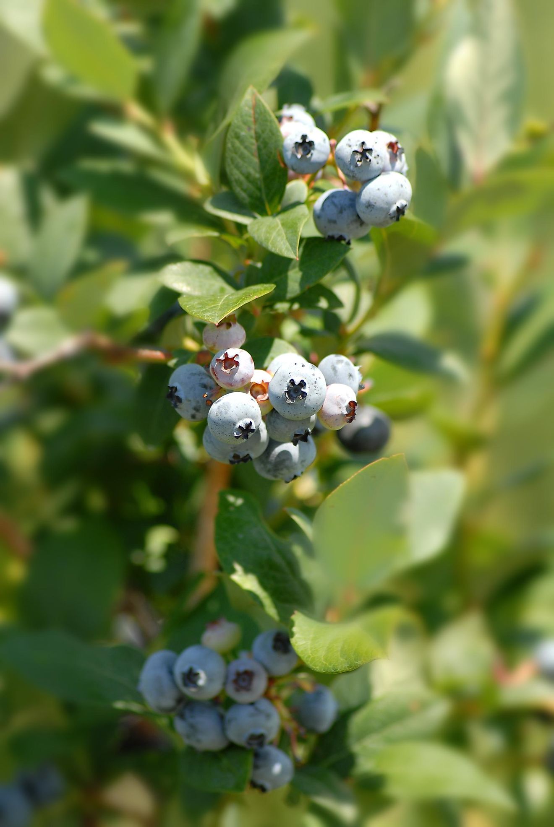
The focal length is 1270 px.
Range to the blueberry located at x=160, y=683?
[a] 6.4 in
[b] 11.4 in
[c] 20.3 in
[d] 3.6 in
[b] 11.4 in

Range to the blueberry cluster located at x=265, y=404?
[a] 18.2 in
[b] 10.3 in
[b] 10.3 in

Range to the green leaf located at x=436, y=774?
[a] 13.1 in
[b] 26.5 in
[a] 13.1 in

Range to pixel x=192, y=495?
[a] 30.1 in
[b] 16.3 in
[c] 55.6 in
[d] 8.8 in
[b] 16.3 in

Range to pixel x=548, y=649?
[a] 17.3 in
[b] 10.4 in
[a] 17.3 in

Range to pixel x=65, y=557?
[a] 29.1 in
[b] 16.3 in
[b] 16.3 in

